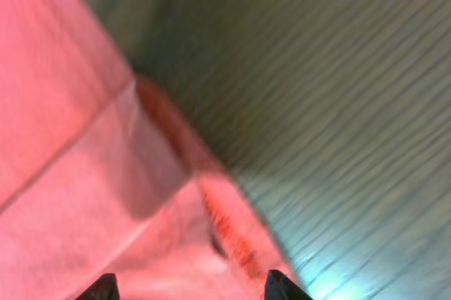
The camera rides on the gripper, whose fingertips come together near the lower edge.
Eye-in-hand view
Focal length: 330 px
- sideways alignment to the red cloth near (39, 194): Left 0.075 m
- the red cloth forward distance from tips along the approach axis: 0.071 m
